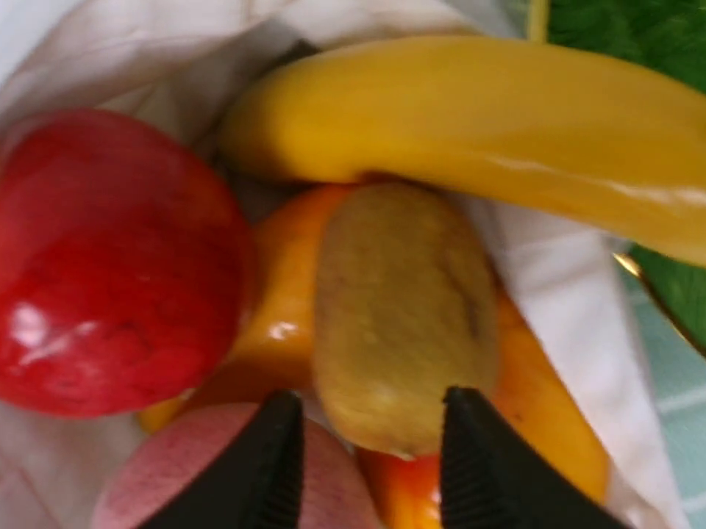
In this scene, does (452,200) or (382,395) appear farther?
(452,200)

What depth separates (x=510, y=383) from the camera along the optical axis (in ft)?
0.57

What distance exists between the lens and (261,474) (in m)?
0.09

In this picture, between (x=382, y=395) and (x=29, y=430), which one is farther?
(x=29, y=430)

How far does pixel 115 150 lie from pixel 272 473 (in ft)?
0.32

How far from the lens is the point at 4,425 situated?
0.17 meters

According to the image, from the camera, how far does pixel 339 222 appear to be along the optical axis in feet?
0.53

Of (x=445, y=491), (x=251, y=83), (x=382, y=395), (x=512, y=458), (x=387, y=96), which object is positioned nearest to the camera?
(x=512, y=458)

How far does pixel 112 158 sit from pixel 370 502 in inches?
4.22

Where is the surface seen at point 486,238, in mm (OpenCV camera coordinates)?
(36, -7, 181)

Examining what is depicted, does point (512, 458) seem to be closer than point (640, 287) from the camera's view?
Yes

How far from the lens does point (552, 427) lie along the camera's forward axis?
0.558 feet

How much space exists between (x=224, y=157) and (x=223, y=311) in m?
0.08

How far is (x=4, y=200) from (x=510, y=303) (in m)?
0.13

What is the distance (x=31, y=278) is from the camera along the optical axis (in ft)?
0.46

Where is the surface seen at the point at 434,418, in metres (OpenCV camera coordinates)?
(0.017, 0.033, 0.141)

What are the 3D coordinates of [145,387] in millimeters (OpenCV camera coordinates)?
(-48, 29, 155)

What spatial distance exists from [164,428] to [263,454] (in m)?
0.09

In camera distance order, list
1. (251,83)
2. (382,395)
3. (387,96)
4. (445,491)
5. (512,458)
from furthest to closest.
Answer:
(251,83)
(387,96)
(382,395)
(445,491)
(512,458)

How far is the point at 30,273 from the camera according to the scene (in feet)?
0.46

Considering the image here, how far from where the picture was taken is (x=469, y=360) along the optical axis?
14.5cm

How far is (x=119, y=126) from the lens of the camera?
6.33 inches

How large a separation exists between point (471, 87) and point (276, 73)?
0.07 meters
